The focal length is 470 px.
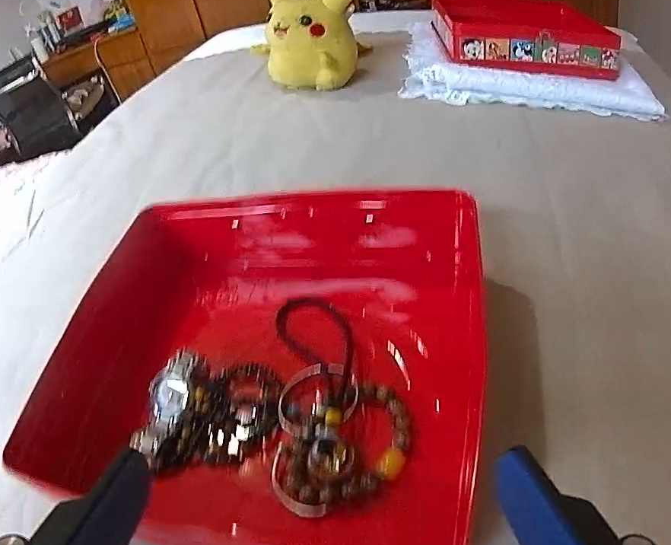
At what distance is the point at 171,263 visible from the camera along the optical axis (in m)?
0.369

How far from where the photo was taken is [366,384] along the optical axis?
0.874 feet

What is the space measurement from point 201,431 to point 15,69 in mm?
2332

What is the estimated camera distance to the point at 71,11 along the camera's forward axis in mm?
2446

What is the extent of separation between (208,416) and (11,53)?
3.256 meters

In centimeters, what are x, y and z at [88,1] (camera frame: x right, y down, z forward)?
(-161.6, -188.7, 243.5)

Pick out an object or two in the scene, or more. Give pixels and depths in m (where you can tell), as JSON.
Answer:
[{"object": "brown bead bracelet", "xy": [401, 444]}, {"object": "yellow Pikachu plush", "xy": [313, 40], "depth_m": 0.551}, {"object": "folded white cloth", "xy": [537, 86], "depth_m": 0.507}, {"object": "silver watch", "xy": [172, 398], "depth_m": 0.271}, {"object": "red decorated tin", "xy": [529, 36], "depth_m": 0.517}, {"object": "red tray", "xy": [202, 246], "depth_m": 0.368}]

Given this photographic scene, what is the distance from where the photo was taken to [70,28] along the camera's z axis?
8.287 feet

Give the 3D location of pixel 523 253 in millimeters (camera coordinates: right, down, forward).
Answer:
(143, -17, 335)

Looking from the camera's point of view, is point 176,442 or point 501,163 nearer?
point 176,442

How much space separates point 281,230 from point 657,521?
31.3 cm

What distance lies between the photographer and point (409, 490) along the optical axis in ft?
0.735

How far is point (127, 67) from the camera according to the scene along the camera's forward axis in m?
2.184

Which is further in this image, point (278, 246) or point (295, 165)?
point (295, 165)

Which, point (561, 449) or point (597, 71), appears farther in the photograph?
point (597, 71)

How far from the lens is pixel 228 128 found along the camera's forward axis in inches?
22.92

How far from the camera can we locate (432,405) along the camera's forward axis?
0.850ft

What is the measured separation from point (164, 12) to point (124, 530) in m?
2.423
